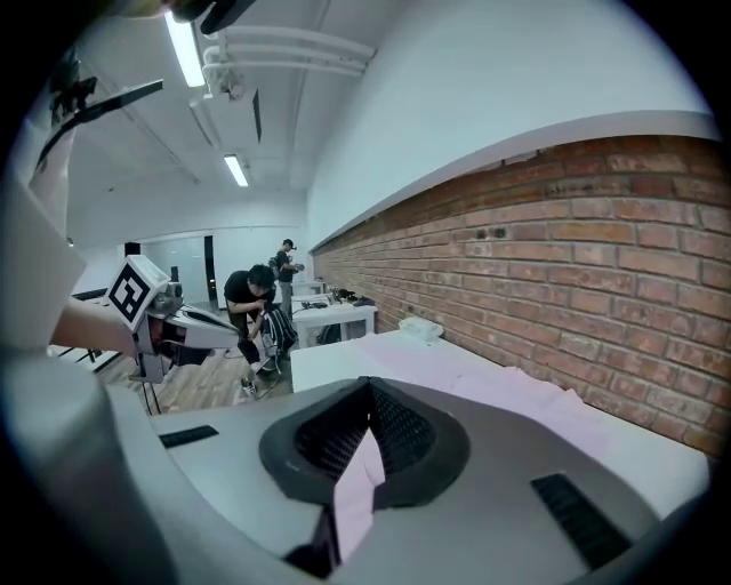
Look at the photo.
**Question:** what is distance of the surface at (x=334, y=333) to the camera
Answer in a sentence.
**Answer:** From the lens, the surface at (x=334, y=333) is about 2.185m away.

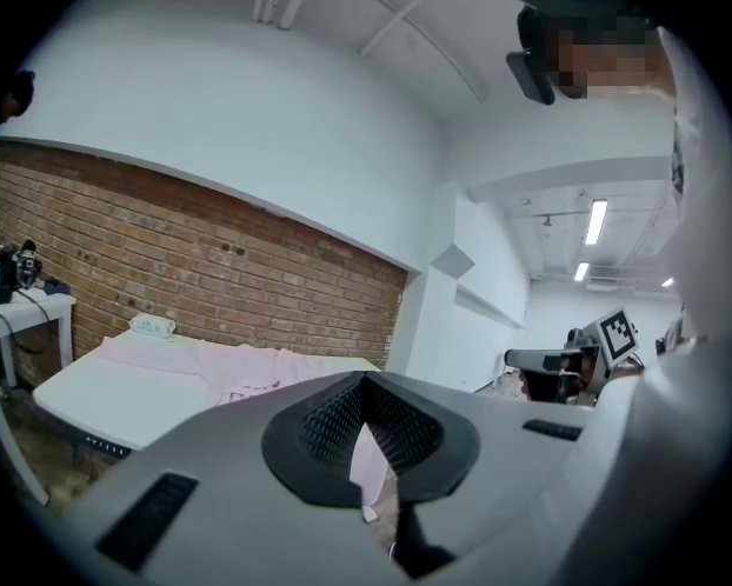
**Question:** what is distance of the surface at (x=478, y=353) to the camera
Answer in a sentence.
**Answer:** From the lens, the surface at (x=478, y=353) is about 2.469m away.

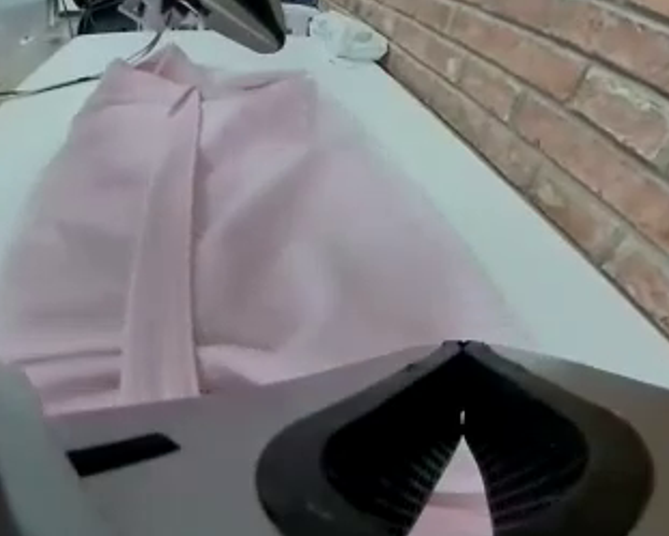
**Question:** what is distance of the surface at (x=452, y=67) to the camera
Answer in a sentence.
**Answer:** From the lens, the surface at (x=452, y=67) is about 0.390m away.

